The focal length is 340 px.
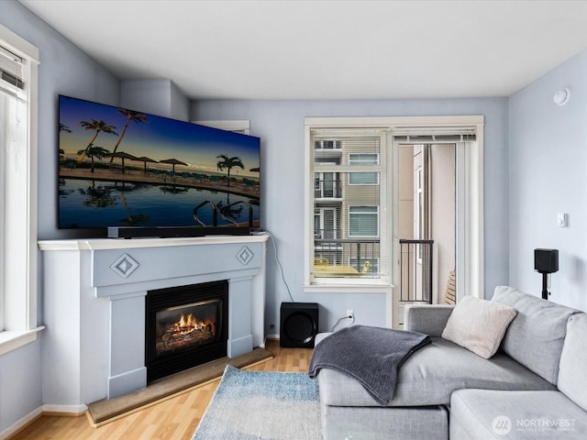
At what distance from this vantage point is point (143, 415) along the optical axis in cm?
225

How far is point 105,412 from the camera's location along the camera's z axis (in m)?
2.21

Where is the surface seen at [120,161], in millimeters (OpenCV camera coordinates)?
(-1325, -446, 2623)

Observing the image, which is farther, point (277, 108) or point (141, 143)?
point (277, 108)

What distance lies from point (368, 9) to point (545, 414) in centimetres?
227

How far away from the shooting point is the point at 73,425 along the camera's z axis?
84.5 inches

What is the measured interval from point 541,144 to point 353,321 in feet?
7.98

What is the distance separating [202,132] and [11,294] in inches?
73.0

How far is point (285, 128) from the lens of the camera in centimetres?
367

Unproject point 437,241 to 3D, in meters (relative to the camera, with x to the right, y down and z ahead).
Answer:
(1.94, 0.29, 4.60)

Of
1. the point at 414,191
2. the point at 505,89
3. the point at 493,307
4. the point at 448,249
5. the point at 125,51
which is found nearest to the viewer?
the point at 493,307

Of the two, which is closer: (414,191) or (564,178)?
(564,178)

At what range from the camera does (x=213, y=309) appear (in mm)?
3098

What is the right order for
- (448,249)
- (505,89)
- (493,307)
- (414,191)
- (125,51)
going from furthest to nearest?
(414,191), (448,249), (505,89), (125,51), (493,307)

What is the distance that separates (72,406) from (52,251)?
1.03 m

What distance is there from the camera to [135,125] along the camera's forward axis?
270cm

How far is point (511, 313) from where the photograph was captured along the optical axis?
203 centimetres

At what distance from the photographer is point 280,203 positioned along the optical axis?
3680 mm

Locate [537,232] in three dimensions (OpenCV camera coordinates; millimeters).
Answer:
(2229, 113, 3121)

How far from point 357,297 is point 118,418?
92.1 inches

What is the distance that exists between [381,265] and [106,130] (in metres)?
2.84

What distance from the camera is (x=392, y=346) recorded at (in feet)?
6.73

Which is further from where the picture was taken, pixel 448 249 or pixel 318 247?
pixel 448 249
